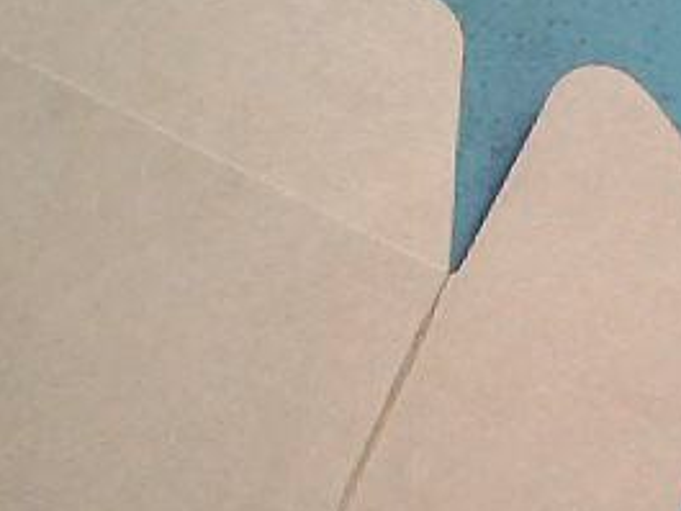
### please estimate depth for the spot at (x=39, y=199)
~0.41 m

### Check whether the distance from the camera to the spot at (x=569, y=458) is below 0.59 m. Reply YES or NO.
YES

### Estimate how far from the lens the spot at (x=199, y=255) is.
~0.41 m

### Camera-to-spot at (x=119, y=50) range?
~0.43 m

### Is the spot at (x=623, y=401) nearer than 0.2 m to the camera or not? Reply YES or NO.
NO

